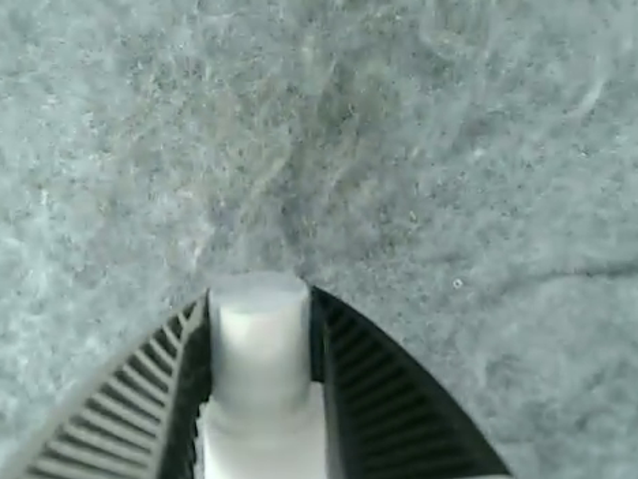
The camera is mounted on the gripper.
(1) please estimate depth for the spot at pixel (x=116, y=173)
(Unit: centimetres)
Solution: It's 17.5cm away.
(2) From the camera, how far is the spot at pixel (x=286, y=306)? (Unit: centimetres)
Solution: Close to 12.3cm.
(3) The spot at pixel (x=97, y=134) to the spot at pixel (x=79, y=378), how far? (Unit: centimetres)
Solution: 7.3cm or so.
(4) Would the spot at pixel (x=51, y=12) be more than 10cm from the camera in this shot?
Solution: Yes.
